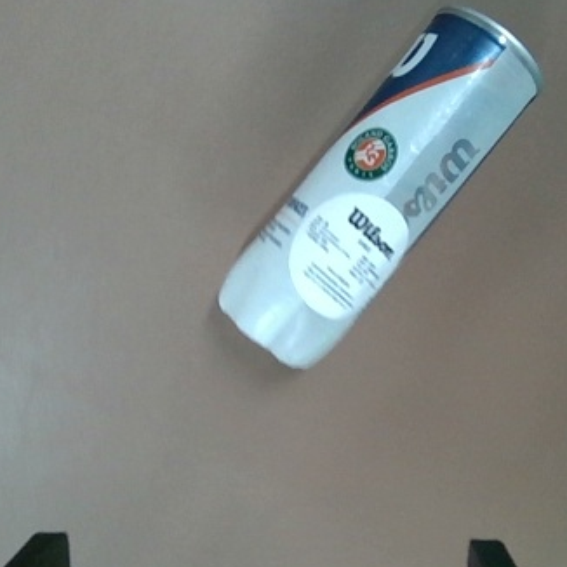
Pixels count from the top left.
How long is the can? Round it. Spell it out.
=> twenty-one centimetres
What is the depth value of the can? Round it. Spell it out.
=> thirty-six centimetres
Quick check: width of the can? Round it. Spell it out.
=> seven centimetres
